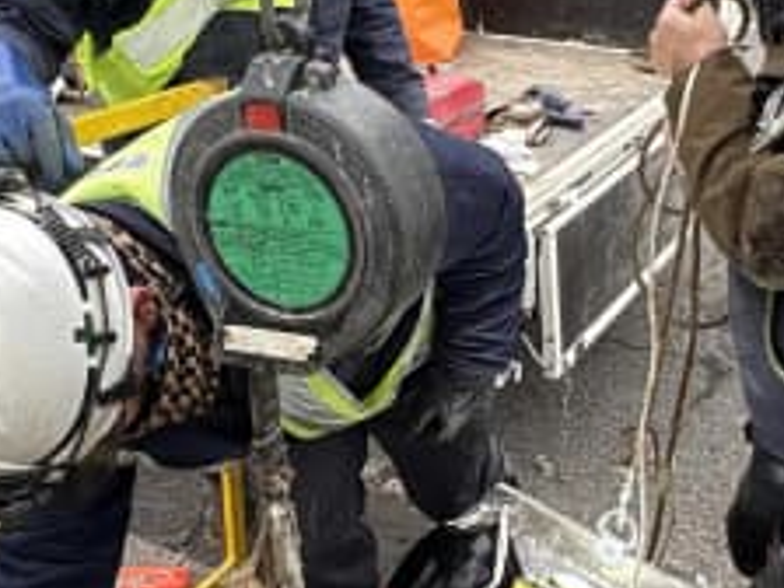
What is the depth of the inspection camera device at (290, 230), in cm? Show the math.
Endpoints: (285, 52), (288, 366)
True size ≈ 31.6 cm
Size in the image = sqrt((288 - 285)^2 + (366 - 52)^2) = 314 px
Focal length ≈ 1160 px
Depth = focal length * true size / size in the image = 1160 * 31.6 / 314 = 116.7 cm
